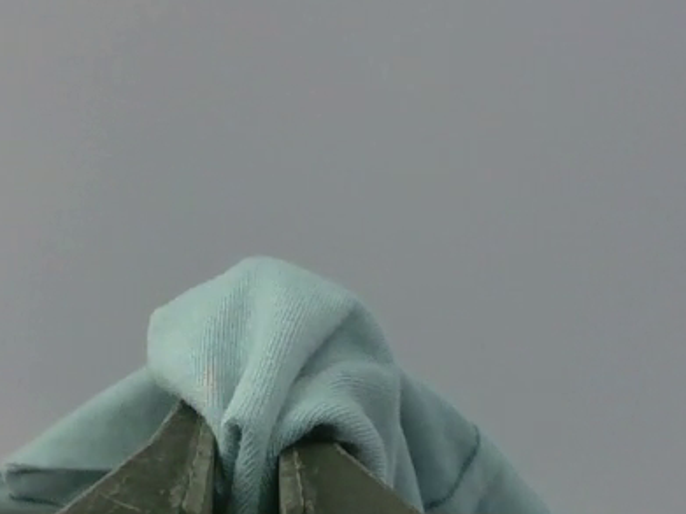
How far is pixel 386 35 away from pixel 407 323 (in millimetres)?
199

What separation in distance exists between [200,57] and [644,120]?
0.876 feet

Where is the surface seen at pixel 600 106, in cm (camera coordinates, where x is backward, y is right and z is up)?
(-46.8, 14.9, 8.7)

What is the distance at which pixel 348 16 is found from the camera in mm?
457

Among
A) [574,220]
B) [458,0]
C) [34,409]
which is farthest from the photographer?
[34,409]

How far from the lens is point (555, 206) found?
1.633 ft

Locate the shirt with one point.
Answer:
(276, 353)

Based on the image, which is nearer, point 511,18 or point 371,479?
point 371,479

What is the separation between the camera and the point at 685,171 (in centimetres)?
48.0

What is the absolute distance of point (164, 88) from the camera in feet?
1.60

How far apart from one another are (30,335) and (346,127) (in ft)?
1.03

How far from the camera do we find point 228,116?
491mm

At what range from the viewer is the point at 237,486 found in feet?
0.34

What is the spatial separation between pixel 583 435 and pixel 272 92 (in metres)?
0.34

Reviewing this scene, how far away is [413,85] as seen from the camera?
472mm

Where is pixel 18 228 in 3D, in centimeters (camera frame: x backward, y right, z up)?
(-54.8, -24.2, 2.1)

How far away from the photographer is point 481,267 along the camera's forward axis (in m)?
0.52

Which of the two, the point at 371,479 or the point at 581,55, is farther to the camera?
the point at 581,55
